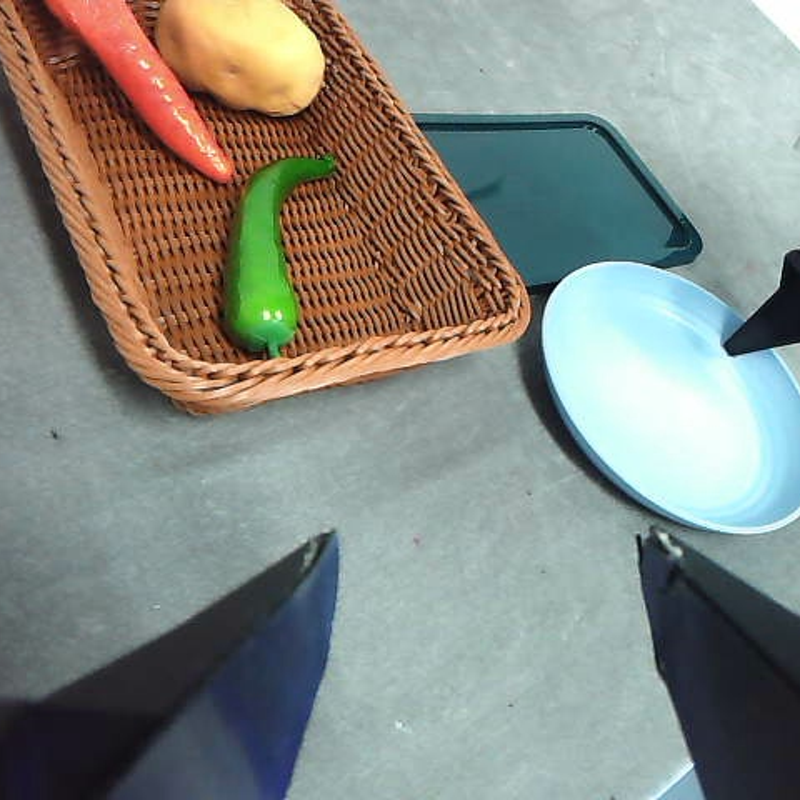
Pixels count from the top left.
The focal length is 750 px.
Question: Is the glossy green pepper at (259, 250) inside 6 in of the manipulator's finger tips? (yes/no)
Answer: No

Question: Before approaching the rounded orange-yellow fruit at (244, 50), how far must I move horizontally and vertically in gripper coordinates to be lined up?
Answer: Left: 5.2 in and up: 4.1 in

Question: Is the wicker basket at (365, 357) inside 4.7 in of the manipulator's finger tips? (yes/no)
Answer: No

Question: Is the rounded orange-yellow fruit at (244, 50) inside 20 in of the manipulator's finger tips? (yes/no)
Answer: Yes

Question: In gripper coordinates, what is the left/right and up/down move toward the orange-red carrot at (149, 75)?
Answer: Left: 6.7 in and up: 3.6 in

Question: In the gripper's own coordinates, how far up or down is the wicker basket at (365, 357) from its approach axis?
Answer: Down: 0.9 in

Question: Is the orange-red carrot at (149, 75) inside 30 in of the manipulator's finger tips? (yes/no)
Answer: Yes

